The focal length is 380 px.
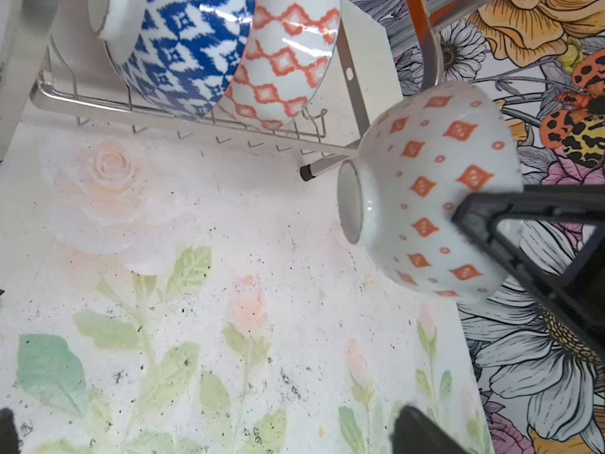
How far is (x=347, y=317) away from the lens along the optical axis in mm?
433

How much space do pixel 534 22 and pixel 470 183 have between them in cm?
64.2

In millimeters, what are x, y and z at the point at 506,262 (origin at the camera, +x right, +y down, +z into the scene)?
(86, 14, 198)

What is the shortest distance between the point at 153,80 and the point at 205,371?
0.192 meters

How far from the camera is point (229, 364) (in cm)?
29.2

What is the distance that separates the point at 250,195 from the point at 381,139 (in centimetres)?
16.2

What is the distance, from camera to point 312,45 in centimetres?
21.9

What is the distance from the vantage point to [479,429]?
2.069 feet

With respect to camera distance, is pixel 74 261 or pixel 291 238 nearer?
pixel 74 261

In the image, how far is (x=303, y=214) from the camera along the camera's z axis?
0.414 metres

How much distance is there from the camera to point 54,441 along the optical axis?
0.184 m

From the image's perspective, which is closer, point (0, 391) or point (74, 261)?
point (0, 391)

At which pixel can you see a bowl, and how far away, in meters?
(426, 193), 0.200 meters

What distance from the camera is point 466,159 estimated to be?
0.196 m

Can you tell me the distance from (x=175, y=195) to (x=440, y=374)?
0.448m

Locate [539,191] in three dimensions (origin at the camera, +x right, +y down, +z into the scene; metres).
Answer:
(0.095, -0.014, 0.190)

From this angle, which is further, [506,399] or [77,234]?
[506,399]

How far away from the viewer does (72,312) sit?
0.672 ft
